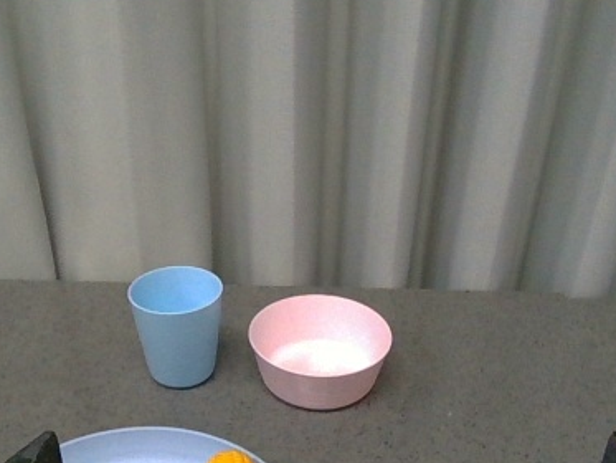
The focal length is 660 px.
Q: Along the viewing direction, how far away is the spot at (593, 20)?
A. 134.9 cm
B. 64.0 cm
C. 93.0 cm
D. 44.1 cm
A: B
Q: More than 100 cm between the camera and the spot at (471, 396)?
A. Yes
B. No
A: B
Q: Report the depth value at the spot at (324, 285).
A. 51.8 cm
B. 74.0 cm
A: B
